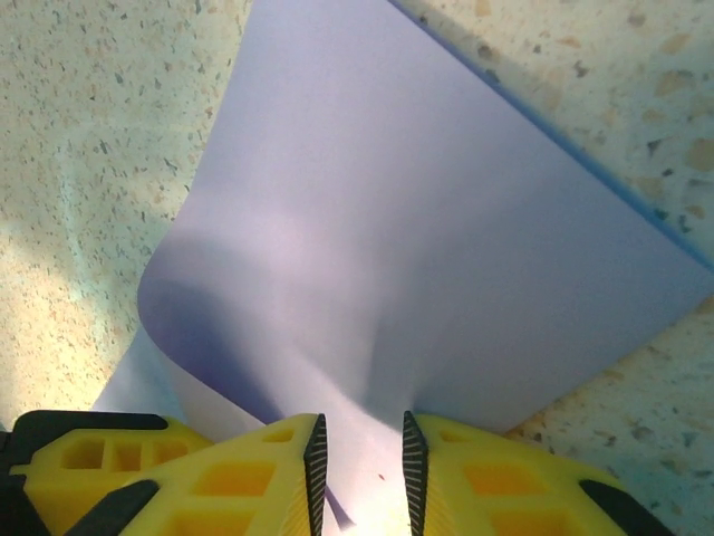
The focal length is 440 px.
**Give me the depth of the sheet near (446, 223).
[1] 80 millimetres
[2] 12 millimetres
[3] 22 millimetres
[4] 42 millimetres**
1

**The spot at (34, 162) or the spot at (591, 338), which one's closer?
[1] the spot at (34, 162)
[2] the spot at (591, 338)**
2

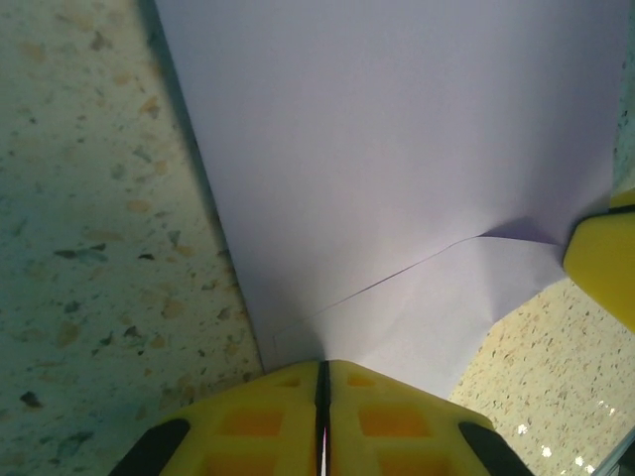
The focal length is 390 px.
**Give me the depth of the sheet near (397, 149).
[1] 84 millimetres
[2] 439 millimetres
[3] 253 millimetres
[4] 146 millimetres**
1

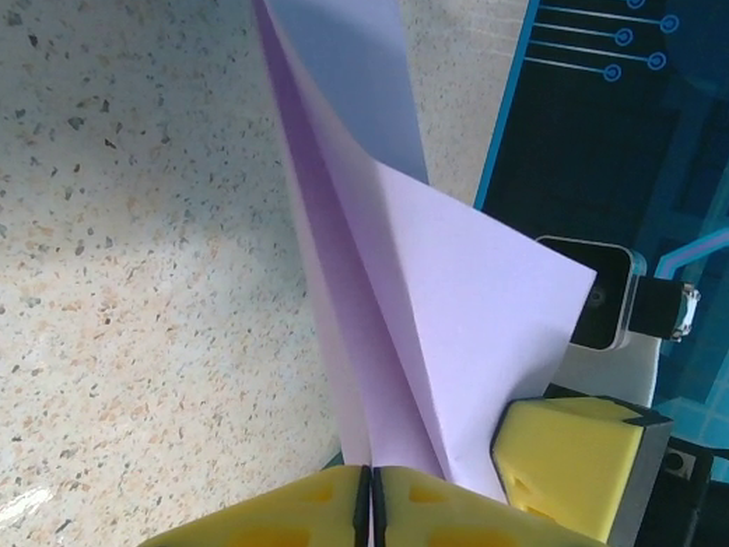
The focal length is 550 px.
**Give me the depth of the spot at (132, 72).
[1] 576 millimetres
[2] 295 millimetres
[3] 151 millimetres**
3

